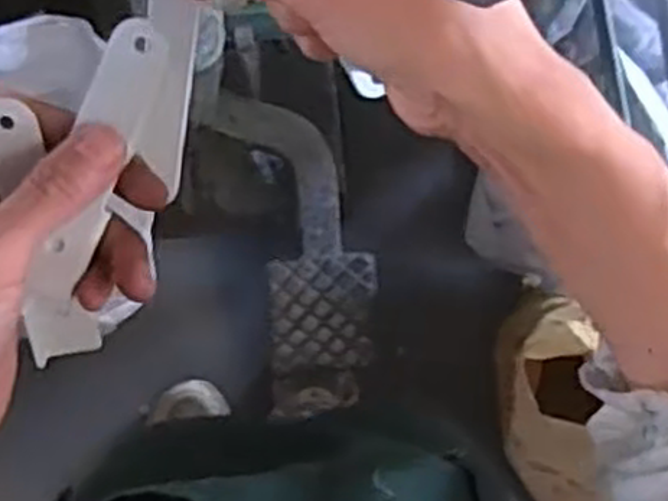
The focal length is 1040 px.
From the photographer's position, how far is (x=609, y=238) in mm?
319

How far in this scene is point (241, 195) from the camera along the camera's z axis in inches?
50.57

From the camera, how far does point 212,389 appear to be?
53.49 inches

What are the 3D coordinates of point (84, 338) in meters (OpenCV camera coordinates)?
(-0.091, 0.032, 0.377)

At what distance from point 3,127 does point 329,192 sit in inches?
36.74

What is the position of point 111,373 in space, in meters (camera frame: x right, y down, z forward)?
(-0.294, 0.162, 1.371)

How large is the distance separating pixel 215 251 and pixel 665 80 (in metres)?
0.64

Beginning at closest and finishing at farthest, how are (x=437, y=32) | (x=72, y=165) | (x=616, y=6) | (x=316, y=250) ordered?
(x=437, y=32) < (x=72, y=165) < (x=316, y=250) < (x=616, y=6)

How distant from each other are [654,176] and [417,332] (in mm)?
1138

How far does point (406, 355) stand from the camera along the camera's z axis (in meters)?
1.44

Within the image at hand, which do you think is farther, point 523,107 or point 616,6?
point 616,6

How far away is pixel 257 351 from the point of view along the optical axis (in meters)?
1.35

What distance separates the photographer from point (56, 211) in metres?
0.32

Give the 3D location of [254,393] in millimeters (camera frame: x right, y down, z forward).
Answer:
(-104, 187, 1355)

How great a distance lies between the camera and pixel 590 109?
11.71 inches

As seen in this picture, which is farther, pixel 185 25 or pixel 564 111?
pixel 185 25

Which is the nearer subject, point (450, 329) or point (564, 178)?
point (564, 178)

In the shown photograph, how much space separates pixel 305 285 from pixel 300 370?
0.11 metres

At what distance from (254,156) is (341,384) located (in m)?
0.31

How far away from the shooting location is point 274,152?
1.23 metres

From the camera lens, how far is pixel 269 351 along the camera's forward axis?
50.75 inches

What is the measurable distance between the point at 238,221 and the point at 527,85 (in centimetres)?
101.4

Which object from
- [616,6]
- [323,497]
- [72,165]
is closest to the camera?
[72,165]
